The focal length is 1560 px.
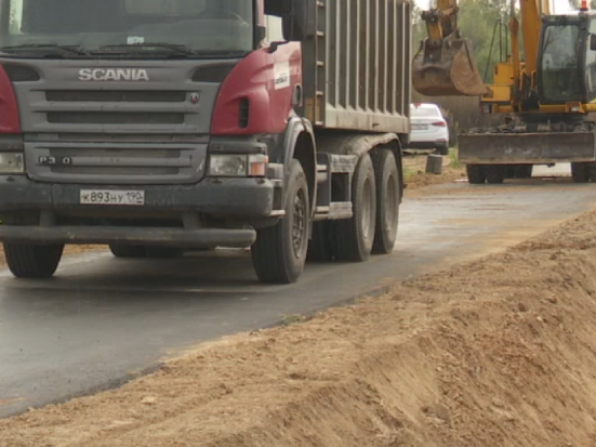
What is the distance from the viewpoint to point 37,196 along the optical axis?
13.0 m

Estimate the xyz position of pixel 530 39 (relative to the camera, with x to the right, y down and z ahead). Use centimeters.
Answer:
(495, -391, 3307)

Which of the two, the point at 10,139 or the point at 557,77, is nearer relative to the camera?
the point at 10,139

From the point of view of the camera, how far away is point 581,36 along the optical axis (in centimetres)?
3231

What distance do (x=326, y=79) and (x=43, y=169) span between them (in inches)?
134

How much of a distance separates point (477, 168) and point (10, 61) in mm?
20025

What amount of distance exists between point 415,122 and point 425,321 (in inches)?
1304

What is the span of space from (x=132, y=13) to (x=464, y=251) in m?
6.09

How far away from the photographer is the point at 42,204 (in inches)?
514

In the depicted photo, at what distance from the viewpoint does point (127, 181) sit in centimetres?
1299

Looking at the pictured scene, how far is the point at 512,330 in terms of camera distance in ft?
40.1

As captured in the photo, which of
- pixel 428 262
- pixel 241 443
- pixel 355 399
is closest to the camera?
pixel 241 443

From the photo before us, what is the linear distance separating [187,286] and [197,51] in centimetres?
243

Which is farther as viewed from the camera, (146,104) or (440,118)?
(440,118)

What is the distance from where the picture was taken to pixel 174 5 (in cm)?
1315

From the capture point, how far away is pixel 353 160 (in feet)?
52.9

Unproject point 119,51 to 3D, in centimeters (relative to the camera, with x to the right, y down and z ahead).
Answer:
(-148, -143, 1298)

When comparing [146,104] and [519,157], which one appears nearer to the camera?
[146,104]

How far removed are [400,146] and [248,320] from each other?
7370mm

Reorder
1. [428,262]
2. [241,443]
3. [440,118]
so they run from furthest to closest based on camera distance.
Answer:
[440,118] → [428,262] → [241,443]

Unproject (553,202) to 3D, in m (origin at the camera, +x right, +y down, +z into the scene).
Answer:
(4.24, -0.34, 25.92)

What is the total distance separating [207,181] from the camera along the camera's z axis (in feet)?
42.5

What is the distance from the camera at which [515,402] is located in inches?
432
